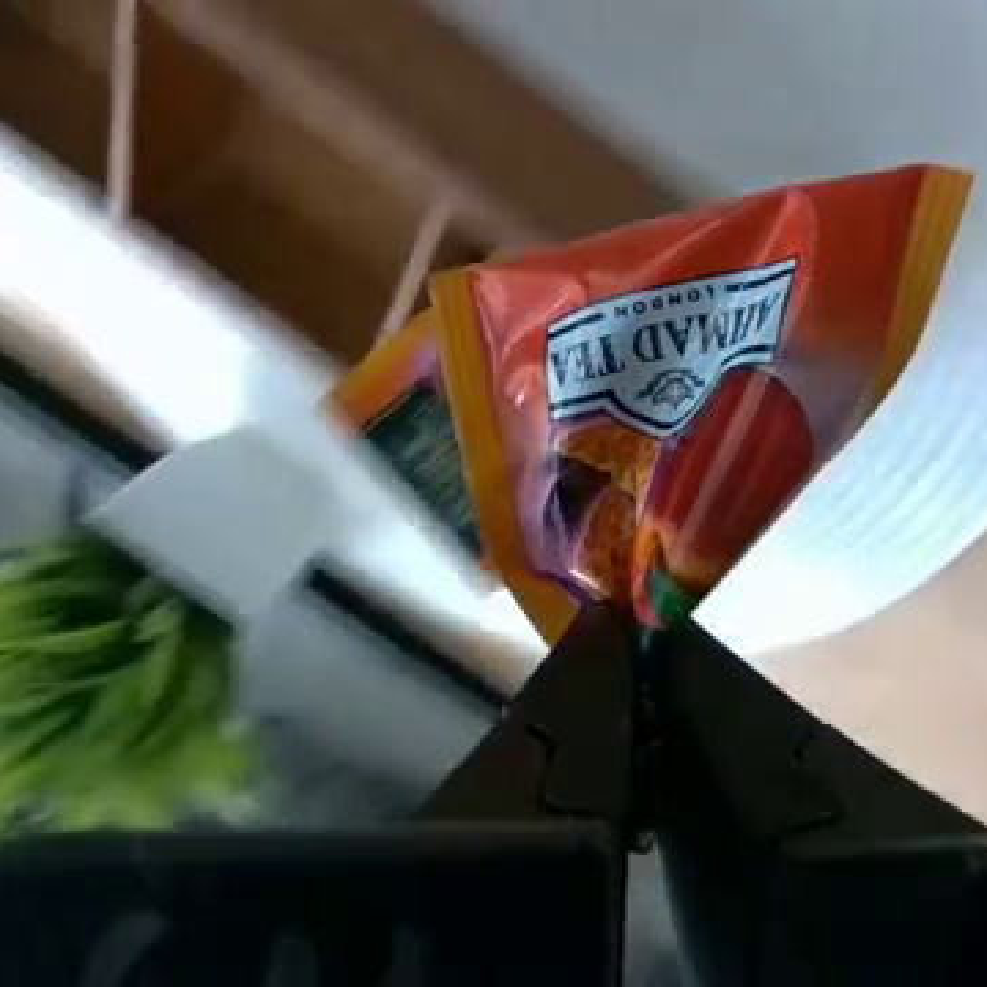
**Question:** Wider than 0.7 inches? I mean the red-orange tea sachet. Write 1 for yes and 0 for no.
**Answer:** 1

**Question:** distance from camera to the red-orange tea sachet? Measure in inches. No need to be exact.
**Answer:** 4

